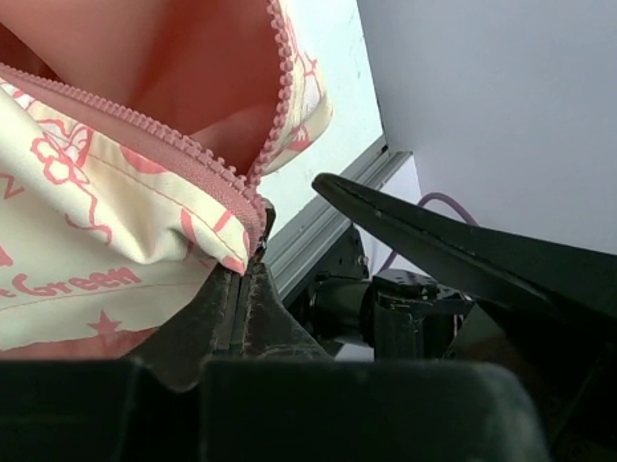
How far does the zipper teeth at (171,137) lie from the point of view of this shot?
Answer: 128 mm.
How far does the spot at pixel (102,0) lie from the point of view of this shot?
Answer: 155 mm.
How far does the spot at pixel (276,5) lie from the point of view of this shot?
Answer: 133 mm.
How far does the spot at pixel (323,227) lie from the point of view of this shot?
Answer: 536 mm.
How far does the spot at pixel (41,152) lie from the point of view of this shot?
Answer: 125 mm.
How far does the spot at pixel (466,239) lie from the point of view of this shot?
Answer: 141 mm.
